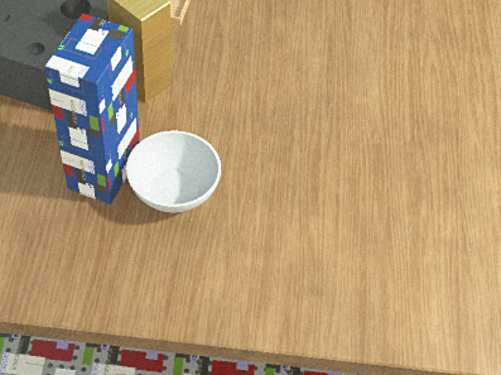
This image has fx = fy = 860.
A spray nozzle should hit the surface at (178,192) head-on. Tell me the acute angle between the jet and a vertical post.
0°
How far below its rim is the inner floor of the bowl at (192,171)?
4 centimeters
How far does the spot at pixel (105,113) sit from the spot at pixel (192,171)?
16 centimeters
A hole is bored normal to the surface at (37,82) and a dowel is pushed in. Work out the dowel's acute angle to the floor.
0°
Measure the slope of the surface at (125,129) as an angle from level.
90°
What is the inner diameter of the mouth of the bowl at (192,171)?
9 centimeters
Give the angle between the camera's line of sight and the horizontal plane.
54°
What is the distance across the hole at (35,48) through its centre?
2 centimeters
